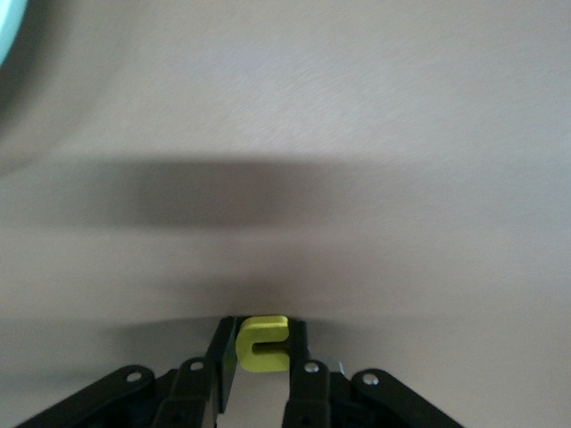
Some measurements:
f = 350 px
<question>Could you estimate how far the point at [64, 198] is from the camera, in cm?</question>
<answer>The camera is 14.7 centimetres from the point at [64, 198].</answer>
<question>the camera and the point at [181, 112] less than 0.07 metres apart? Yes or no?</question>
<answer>No</answer>
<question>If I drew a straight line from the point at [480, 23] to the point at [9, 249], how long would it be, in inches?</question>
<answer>They're about 8.7 inches apart.</answer>
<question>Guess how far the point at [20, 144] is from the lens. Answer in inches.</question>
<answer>Its depth is about 5.6 inches.</answer>
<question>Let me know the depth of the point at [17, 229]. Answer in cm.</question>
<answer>Maybe 14.8 centimetres.</answer>
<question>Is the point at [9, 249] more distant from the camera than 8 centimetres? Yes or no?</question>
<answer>Yes</answer>
